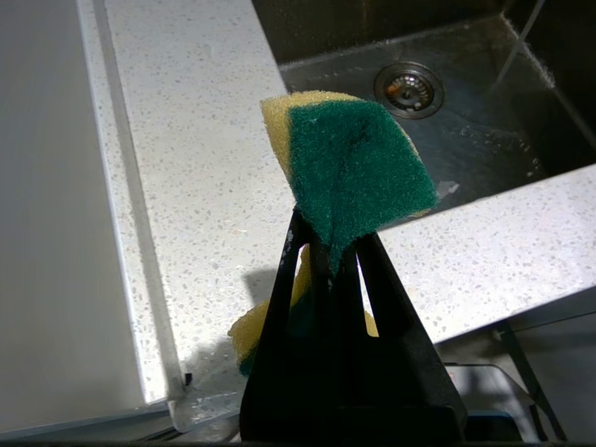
Seen from the camera, the spot at (477, 71) lies at a depth of 699 mm.
The straight-line distance between the spot at (553, 274) and the spot at (155, 92) is 401 mm.
Between the spot at (469, 290) and the spot at (155, 92), the one lying at greater depth is the spot at (155, 92).
Of the spot at (143, 385) and the spot at (146, 166), the camera is closer to the spot at (143, 385).
The depth of the spot at (553, 274) is 328 mm.
The camera sees the spot at (143, 308) at a depth of 272 mm.
